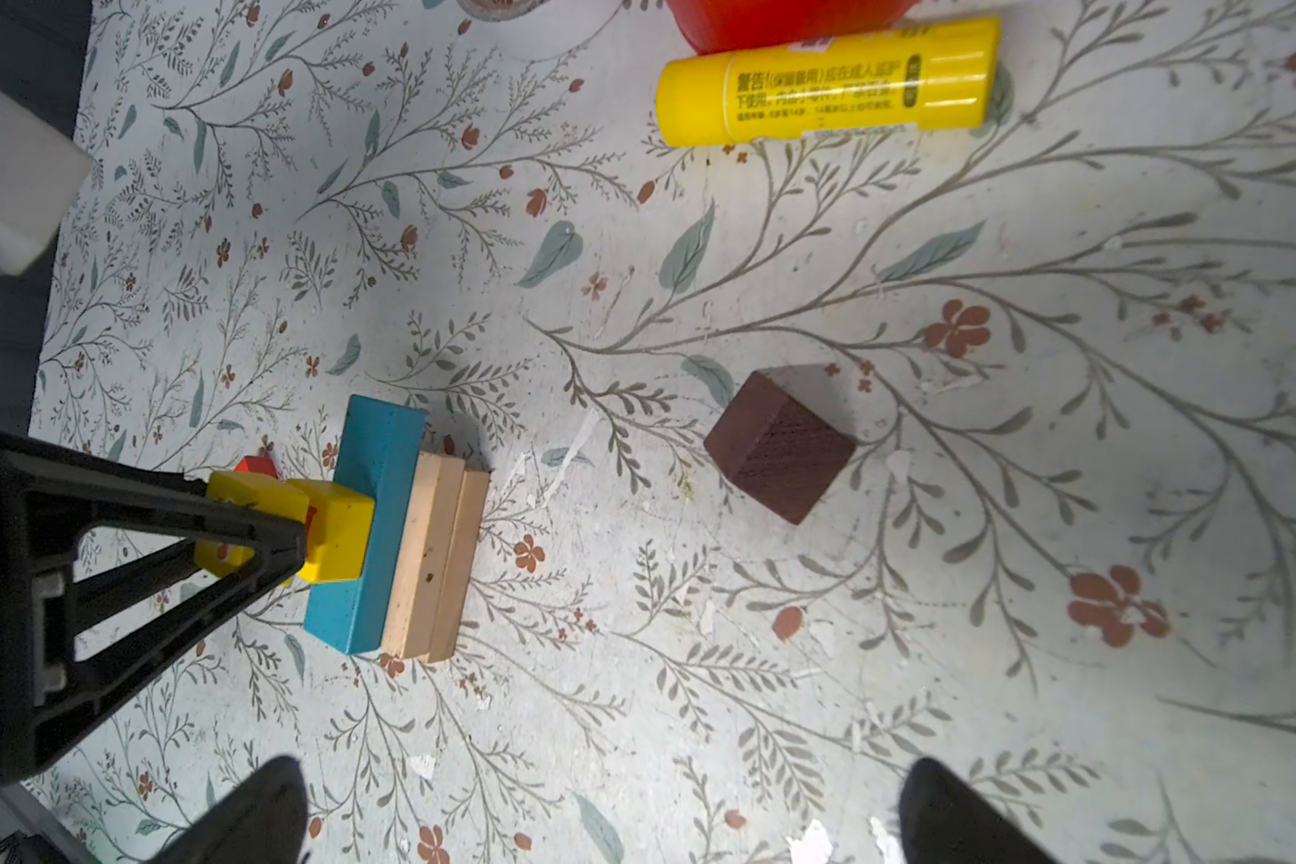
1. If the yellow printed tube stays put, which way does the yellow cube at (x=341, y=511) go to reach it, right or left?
Right.
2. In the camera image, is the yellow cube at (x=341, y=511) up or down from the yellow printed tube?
Down.
